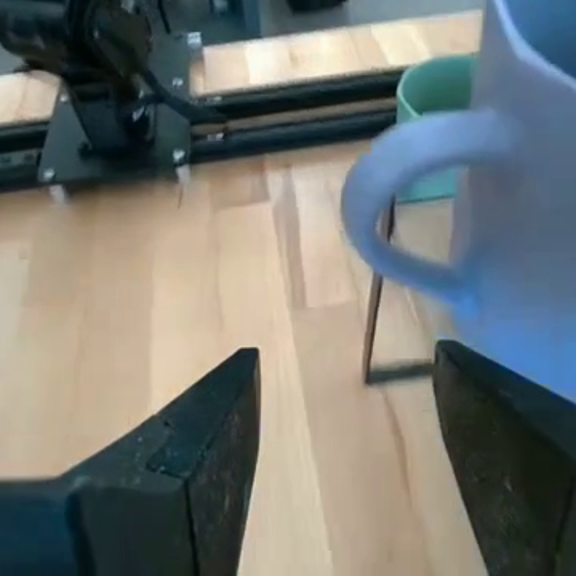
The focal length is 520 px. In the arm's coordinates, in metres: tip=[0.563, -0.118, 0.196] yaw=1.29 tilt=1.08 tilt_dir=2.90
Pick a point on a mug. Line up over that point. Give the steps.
Mug: pixel (434, 87)
Spot straight below the gripper: below the picture
Gap right in the picture ≈ 0.076 m
Gap up in the picture ≈ 0.276 m
Picture right, in the arm's axes = (cos(yaw), sin(yaw)) = (cos(1.29), sin(1.29)) = (0.277, 0.961)
Picture up, in the arm's axes = (-sin(yaw), cos(yaw)) = (-0.961, 0.277)
Move = gap right × picture right + gap up × picture up = 0.076 × (0.277, 0.961) + 0.276 × (-0.961, 0.277) = (-0.244, 0.149) m
Target = tip + move = (0.563, -0.118) + (-0.244, 0.149) = (0.319, 0.031) m
Distance to move = √((-0.244)² + 0.149²) = 0.286 m
Lined up to begin with (within 0.02 m)? 0.286 ≥ 0.02, so no
